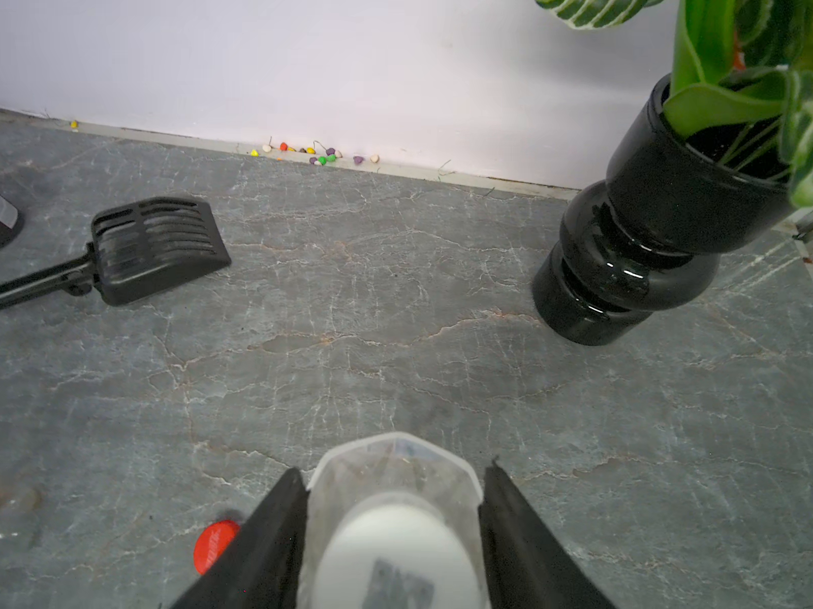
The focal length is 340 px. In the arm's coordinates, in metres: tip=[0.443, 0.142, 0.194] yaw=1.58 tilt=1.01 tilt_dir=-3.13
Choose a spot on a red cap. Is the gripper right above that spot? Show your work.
Red cap: at (217, 536)
Where the gripper would land: (393, 508)
Offset right in the picture ≈ -0.119 m
Offset up in the picture ≈ -0.017 m
Picture right, in the arm's axes = (cos(yaw), sin(yaw)) = (cos(1.58), sin(1.58)) = (-0.009, 1.000)
Picture up, in the arm's axes = (-sin(yaw), cos(yaw)) = (-1.000, -0.009)
Move = offset right × picture right + offset up × picture up = -0.119 × (-0.009, 1.000) + (-0.017) × (-1.000, -0.009) = (0.018, -0.119) m
Goal = tip + move = (0.443, 0.142) + (0.018, -0.119) = (0.461, 0.023) m
Distance to move = √(0.018² + (-0.119)²) = 0.120 m
Lined up (within 0.02 m)? 0.120 ≥ 0.02, so no
